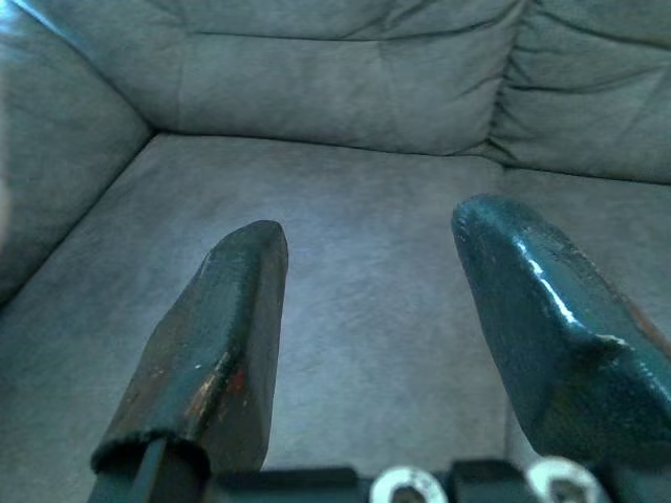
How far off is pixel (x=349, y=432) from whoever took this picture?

Maybe 12.3 inches.

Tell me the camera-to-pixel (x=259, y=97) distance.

Roughly 19.7 inches.

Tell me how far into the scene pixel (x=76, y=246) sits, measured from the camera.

Pixel (x=76, y=246) sits about 17.8 inches away.

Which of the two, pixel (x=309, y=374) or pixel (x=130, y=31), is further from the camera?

Pixel (x=130, y=31) is the more distant one.

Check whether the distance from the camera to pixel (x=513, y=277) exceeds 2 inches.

Yep

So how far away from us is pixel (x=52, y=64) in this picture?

20.3 inches.

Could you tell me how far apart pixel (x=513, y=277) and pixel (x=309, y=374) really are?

Looks like 11.4 inches.

